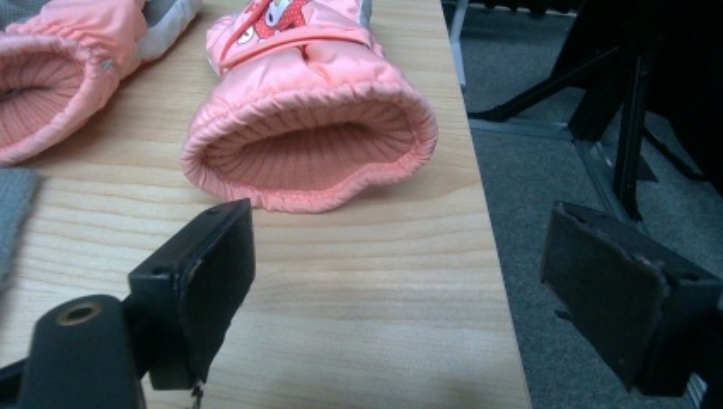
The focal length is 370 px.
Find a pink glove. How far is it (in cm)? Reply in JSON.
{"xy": [314, 123], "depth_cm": 13.3}
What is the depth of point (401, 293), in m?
0.14
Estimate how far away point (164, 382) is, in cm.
6.6
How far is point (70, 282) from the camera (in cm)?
13.6
